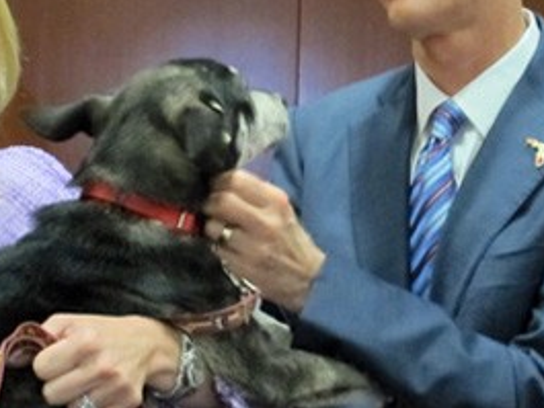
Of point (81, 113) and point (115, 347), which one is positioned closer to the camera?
point (115, 347)

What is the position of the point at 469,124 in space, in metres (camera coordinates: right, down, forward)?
(0.24, -0.10, 2.10)

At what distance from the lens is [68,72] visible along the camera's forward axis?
211 inches

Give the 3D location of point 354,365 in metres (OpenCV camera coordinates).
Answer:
(0.09, 0.18, 1.93)

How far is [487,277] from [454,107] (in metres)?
0.25

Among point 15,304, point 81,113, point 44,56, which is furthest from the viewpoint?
point 44,56

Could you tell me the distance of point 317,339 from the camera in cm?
187

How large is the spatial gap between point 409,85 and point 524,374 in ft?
1.59

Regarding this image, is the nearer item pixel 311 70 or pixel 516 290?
pixel 516 290

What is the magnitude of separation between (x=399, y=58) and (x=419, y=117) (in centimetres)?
335

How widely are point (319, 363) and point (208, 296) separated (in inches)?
6.1

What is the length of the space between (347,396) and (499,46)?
1.57 ft

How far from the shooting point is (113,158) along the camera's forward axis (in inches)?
82.2

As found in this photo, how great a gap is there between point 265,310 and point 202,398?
260 mm

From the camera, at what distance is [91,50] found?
5.37 m

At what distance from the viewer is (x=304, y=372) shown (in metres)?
2.02

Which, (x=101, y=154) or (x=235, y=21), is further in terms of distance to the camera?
(x=235, y=21)

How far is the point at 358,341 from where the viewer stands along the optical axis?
183 centimetres

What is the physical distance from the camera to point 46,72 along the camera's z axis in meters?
5.36

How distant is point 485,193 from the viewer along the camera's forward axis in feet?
6.56

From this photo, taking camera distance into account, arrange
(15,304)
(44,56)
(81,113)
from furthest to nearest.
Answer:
(44,56) → (81,113) → (15,304)

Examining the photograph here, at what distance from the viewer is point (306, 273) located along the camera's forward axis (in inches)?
73.7

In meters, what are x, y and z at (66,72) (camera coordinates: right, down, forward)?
(-0.63, -0.40, 5.36)
